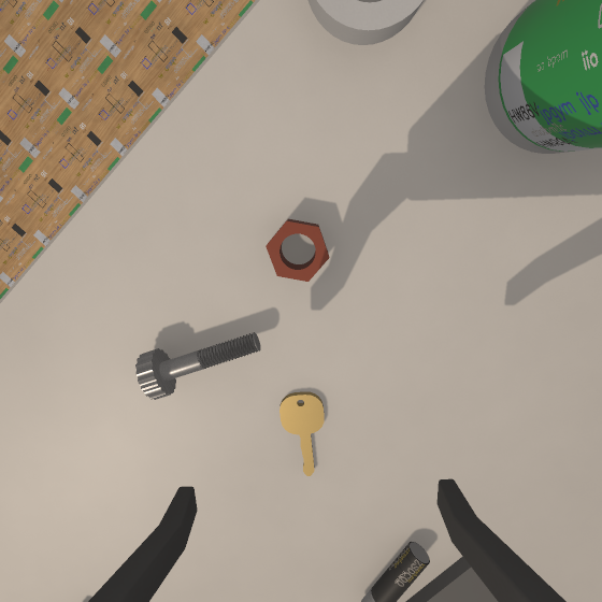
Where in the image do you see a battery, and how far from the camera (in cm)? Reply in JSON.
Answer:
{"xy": [399, 575], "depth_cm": 24.6}

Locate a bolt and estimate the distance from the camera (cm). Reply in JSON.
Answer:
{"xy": [163, 370], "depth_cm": 21.2}

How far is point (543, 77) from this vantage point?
14.5 cm

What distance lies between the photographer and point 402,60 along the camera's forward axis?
0.189m

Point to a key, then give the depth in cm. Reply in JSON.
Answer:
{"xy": [303, 421], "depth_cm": 23.2}

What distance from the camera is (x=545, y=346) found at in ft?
0.727

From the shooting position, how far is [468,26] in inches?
7.29

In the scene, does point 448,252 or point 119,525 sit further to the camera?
point 119,525

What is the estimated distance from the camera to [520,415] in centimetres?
23.2

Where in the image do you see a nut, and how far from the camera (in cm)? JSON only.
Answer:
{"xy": [292, 268], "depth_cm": 20.2}

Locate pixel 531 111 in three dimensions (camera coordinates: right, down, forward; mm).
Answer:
(85, -70, 161)

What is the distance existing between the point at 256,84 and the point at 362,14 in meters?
0.052

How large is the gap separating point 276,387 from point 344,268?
0.240 ft

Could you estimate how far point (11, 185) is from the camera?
44.36 inches

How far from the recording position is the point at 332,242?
0.210 meters

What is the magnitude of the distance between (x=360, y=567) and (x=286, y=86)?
0.874 ft

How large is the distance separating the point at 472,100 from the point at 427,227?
0.190 feet

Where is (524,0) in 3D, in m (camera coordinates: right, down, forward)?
(0.093, -0.126, 0.182)

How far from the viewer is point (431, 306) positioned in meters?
0.218

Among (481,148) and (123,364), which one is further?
(123,364)

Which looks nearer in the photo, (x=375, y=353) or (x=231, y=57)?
(x=231, y=57)
